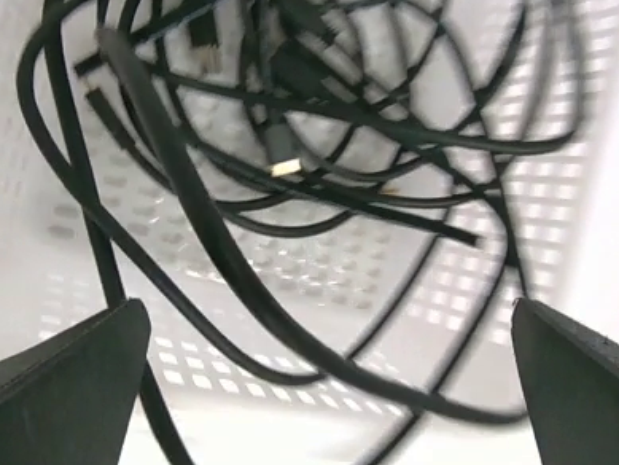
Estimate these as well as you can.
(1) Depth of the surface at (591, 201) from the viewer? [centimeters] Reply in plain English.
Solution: It's about 27.0 cm away.
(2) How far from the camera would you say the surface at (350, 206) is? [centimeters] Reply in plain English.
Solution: 30.0 cm, roughly.
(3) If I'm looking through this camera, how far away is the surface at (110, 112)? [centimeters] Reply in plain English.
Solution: 25.7 cm or so.
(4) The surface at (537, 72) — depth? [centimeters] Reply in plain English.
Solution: Maybe 30.1 cm.
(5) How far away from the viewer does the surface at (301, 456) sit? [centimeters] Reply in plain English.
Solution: It's 33.2 cm away.
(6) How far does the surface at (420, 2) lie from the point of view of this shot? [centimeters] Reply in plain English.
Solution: Approximately 32.4 cm.
